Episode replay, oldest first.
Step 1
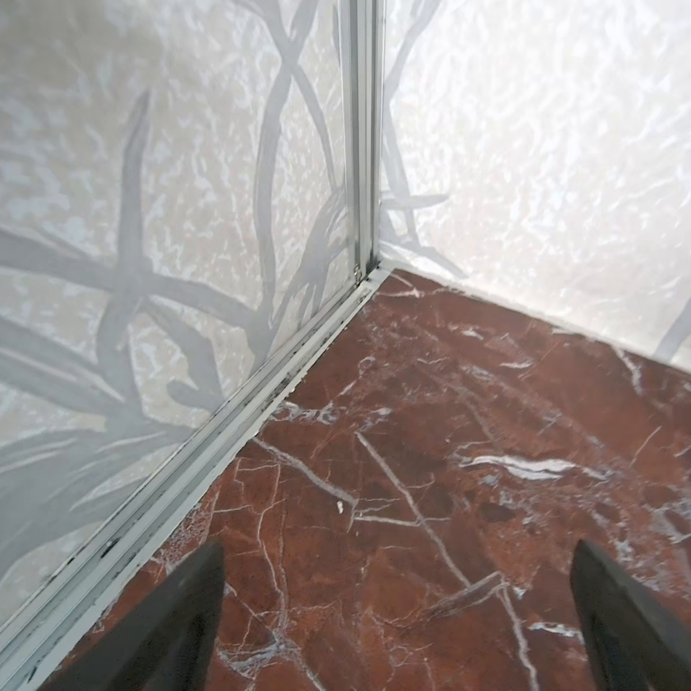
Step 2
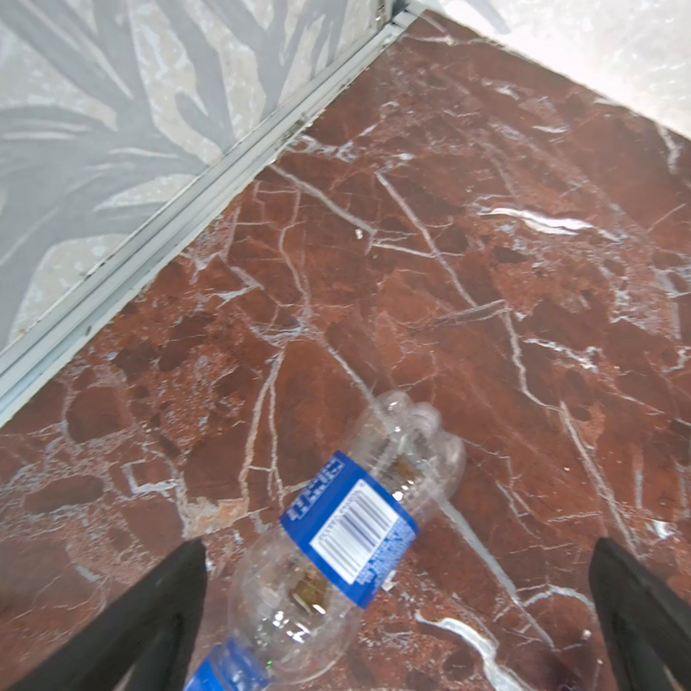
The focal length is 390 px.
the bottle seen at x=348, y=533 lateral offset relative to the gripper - left by 20 mm
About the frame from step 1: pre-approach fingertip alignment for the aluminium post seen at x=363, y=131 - left by 31 mm / up by 92 mm
